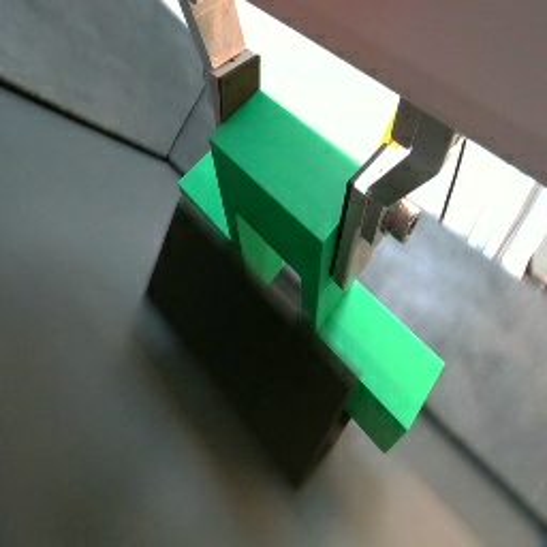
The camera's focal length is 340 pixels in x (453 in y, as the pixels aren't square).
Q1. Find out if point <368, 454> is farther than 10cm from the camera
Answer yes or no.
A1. yes

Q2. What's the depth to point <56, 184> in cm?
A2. around 23.8cm

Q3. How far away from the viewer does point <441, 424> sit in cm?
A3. around 32.8cm

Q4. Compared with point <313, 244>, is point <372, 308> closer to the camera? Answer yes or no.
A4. no

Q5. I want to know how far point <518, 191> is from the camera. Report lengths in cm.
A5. around 45.1cm

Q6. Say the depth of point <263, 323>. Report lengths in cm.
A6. around 16.0cm

